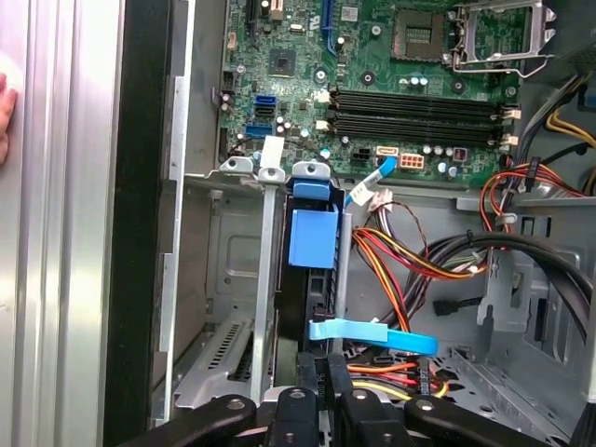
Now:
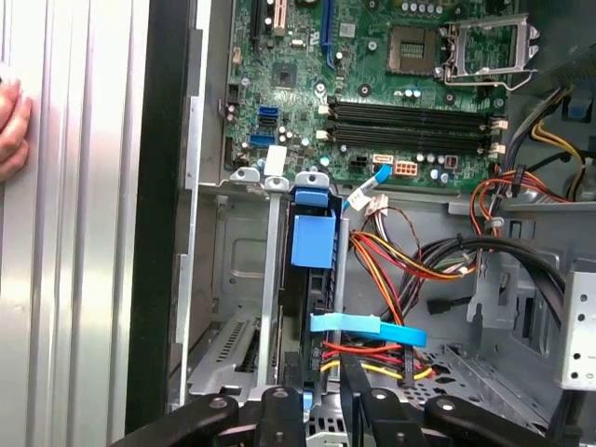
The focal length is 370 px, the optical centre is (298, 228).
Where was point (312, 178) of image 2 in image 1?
[311, 168]
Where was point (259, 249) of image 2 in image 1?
[255, 246]
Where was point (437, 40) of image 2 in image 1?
[445, 24]
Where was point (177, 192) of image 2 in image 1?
[160, 183]
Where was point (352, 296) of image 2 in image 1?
[354, 296]
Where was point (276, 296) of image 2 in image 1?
[271, 299]
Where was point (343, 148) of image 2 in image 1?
[344, 140]
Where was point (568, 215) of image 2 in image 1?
[590, 210]
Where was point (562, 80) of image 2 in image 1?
[580, 66]
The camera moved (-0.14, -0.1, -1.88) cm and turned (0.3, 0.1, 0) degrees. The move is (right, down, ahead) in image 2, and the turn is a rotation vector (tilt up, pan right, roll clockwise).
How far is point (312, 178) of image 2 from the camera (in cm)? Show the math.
Same point in image 1: (311, 168)
Lens distortion: small
Without the rotation = (311, 168) rotated by (-0.3, -0.1, 0) degrees = (310, 170)
Parallax in y = 170 - 178 = -8 px, too small to triangulate
Estimated depth ≈ 18.9 cm
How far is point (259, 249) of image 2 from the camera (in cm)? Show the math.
Same point in image 1: (255, 246)
Lens distortion: small
Without the rotation = (255, 246) rotated by (-0.3, -0.1, 0) degrees = (254, 248)
Parallax in x = 254 - 259 = -5 px, too small to triangulate
Estimated depth ≈ 34.4 cm
